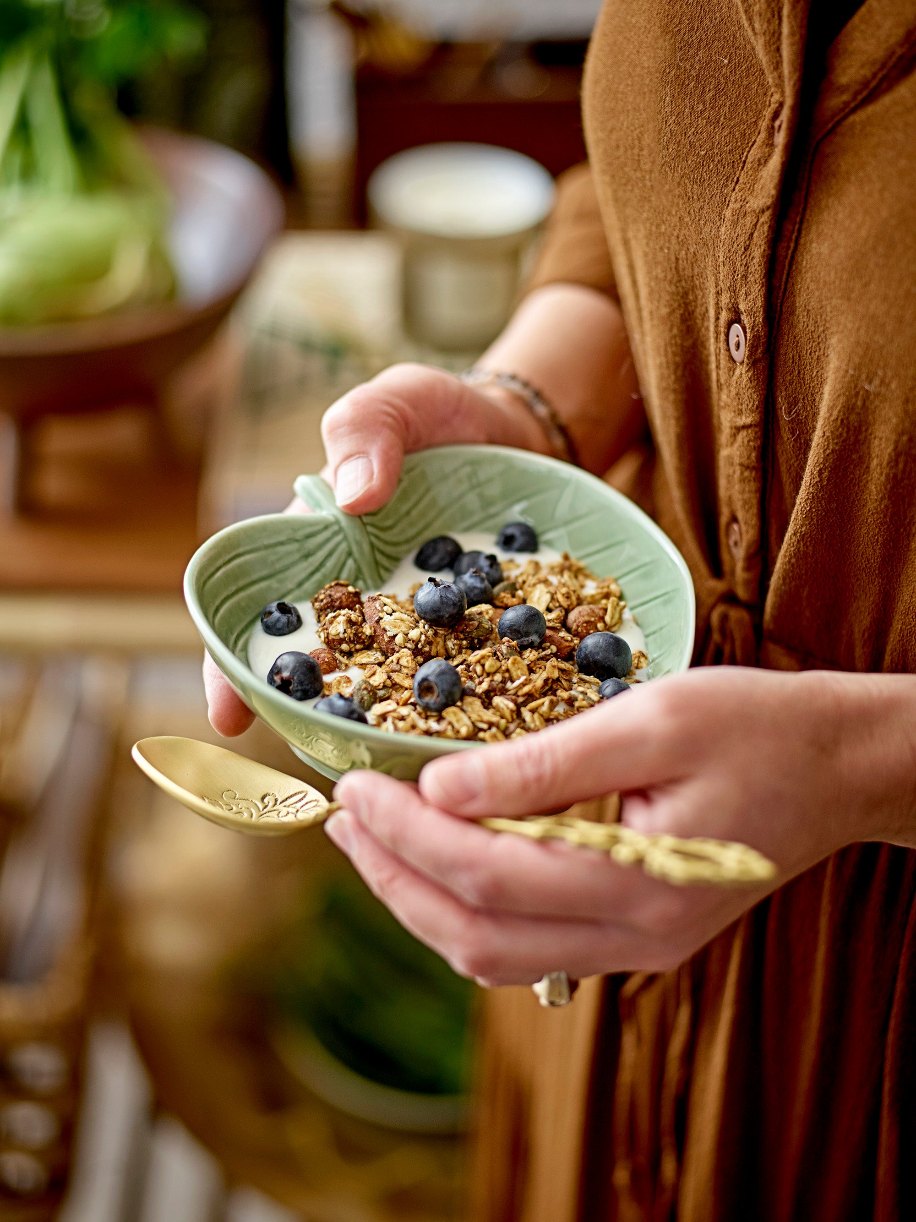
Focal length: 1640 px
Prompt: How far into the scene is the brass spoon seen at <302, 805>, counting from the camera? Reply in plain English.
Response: It's about 0.469 m away.

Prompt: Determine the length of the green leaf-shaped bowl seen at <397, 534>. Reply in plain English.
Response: 0.150 m, roughly.

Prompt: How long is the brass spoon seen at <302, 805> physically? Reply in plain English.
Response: Estimated 0.178 m.

